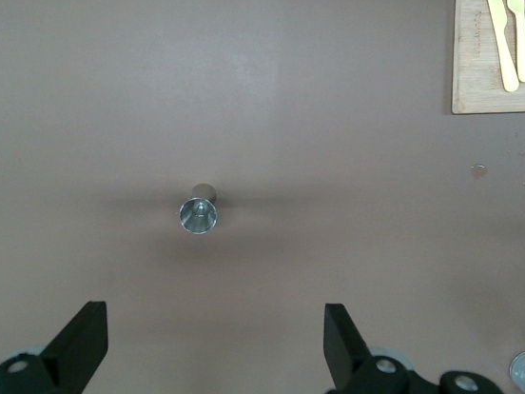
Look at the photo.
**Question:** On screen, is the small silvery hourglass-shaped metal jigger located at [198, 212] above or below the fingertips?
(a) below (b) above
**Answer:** b

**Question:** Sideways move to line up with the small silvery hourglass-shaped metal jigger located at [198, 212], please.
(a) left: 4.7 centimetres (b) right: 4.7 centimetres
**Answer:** a

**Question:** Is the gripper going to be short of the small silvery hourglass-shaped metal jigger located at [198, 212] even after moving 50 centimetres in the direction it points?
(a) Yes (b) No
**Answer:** b

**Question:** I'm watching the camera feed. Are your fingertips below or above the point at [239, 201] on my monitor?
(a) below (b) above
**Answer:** a

